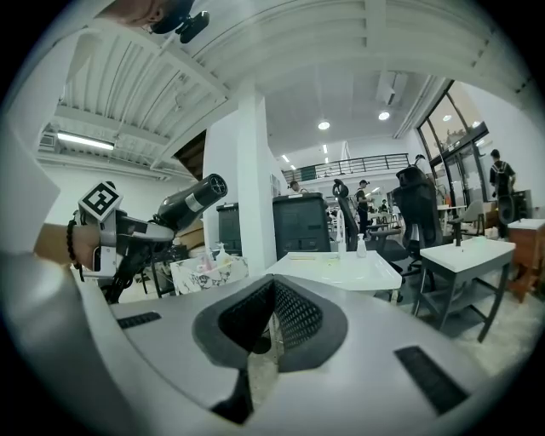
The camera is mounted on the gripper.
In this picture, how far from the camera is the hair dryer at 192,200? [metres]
0.210 m.
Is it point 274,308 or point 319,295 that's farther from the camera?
Point 274,308.
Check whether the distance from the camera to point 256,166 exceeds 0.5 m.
Yep.
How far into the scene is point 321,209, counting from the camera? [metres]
1.213 m.
